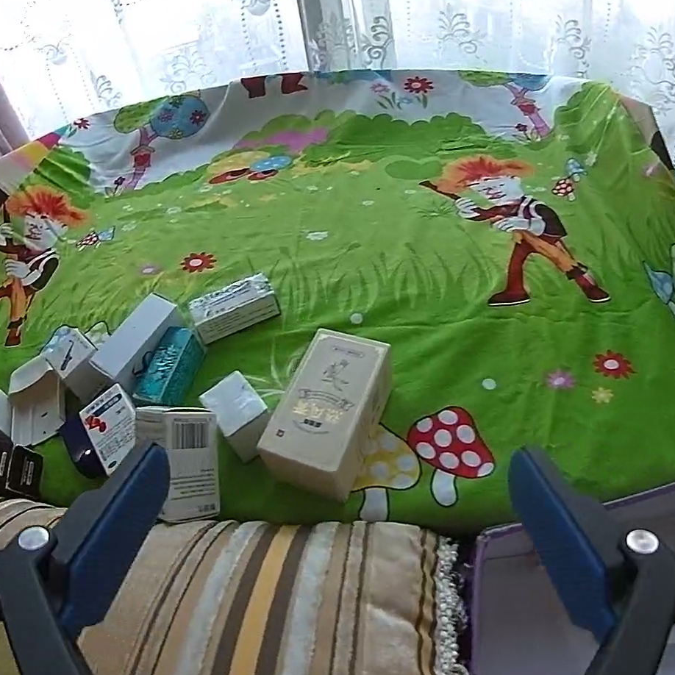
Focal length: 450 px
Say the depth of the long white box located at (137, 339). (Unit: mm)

335

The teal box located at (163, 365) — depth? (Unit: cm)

32.7

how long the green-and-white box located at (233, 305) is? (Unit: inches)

2.9

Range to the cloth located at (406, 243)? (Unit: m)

0.431

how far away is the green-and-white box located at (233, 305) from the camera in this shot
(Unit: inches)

14.6

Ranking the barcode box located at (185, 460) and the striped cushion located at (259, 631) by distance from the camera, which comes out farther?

barcode box

